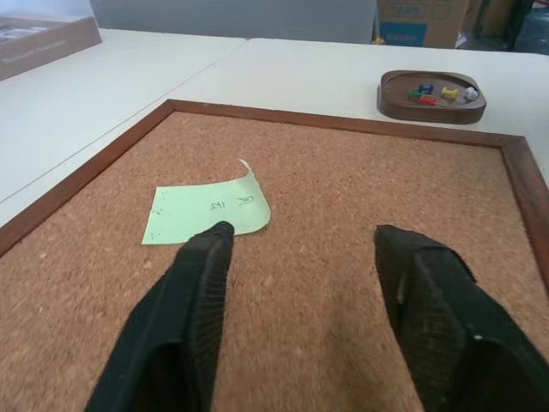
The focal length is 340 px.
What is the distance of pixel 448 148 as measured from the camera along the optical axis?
0.237 metres

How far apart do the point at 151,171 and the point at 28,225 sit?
0.252 feet

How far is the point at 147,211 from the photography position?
0.197 meters

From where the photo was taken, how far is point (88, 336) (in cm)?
13.8

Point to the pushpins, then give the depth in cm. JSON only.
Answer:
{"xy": [446, 92], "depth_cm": 30.5}

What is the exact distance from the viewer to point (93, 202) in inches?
8.13

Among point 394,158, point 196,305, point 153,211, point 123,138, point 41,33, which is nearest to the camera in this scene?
point 196,305

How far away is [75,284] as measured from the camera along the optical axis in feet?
0.520

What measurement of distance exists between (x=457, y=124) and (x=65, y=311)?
307 millimetres

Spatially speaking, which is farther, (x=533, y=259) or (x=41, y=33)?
(x=41, y=33)

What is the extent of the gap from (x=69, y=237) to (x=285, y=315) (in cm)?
12.7

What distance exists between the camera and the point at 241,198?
20.1 centimetres

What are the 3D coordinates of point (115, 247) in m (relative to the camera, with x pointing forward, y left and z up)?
(0.176, 0.083, -0.020)

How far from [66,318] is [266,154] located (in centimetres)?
15.3

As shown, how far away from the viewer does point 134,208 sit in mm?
200

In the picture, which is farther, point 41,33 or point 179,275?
point 41,33

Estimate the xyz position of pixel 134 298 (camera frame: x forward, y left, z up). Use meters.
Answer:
(0.152, 0.063, -0.040)

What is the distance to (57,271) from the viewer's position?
6.49 inches
